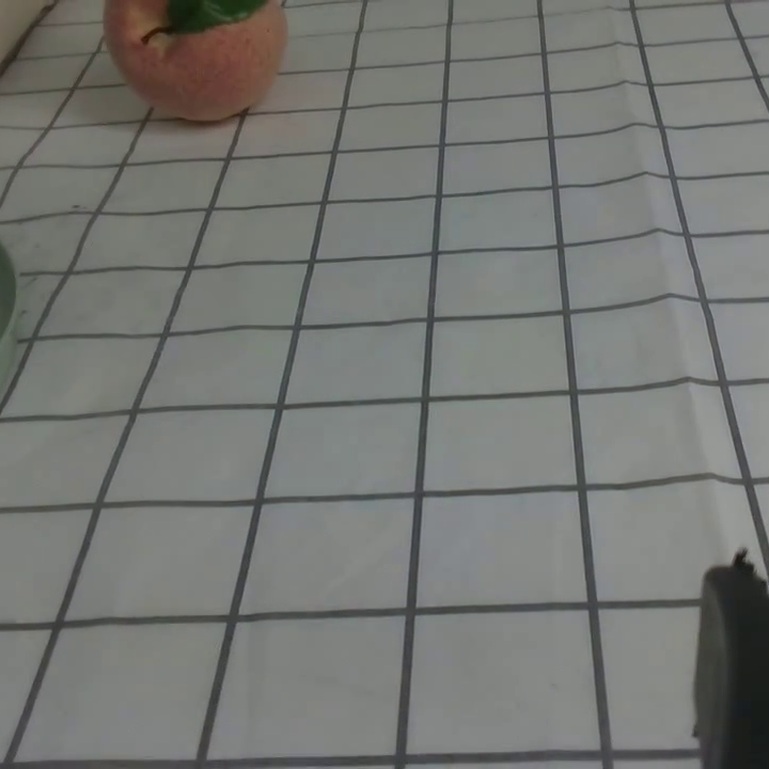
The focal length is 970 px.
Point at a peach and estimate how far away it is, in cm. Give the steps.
Pixel: (203, 73)
Opposite edges: (113, 60), (280, 60)
Apparent span = 280 - 113 = 167 px
Actual span ~ 7.1 cm
Distance from the camera = focal length * actual span / apparent span = 970 * 7.1 / 167 = 41.2 cm
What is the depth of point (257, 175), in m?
0.418
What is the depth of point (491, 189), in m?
0.393
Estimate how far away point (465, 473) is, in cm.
28.8
